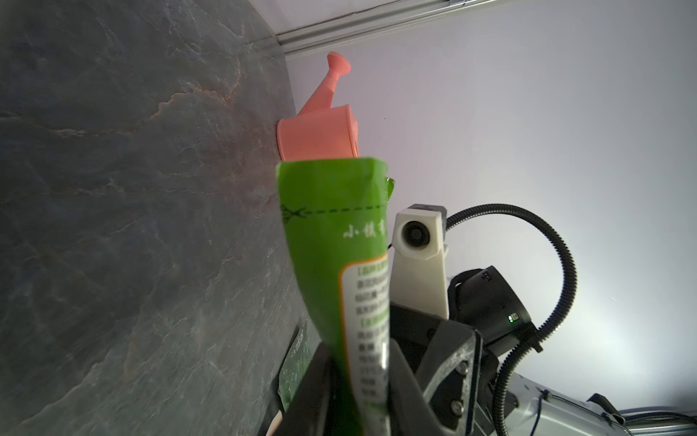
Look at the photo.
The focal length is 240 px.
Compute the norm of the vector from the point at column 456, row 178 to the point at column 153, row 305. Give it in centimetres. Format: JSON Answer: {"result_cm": 58.1}
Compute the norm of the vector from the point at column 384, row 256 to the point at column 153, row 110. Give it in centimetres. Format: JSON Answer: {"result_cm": 19.1}
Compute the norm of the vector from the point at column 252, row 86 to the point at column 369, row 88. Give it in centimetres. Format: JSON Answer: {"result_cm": 30.2}
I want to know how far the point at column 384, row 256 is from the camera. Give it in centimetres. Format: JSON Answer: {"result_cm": 6.7}
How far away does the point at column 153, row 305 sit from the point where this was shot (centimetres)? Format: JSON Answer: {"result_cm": 14.6}
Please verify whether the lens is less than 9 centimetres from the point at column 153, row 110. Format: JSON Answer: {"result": false}
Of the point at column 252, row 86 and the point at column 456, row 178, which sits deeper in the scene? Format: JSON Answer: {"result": "point at column 456, row 178"}
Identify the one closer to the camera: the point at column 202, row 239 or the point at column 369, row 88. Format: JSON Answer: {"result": "point at column 202, row 239"}
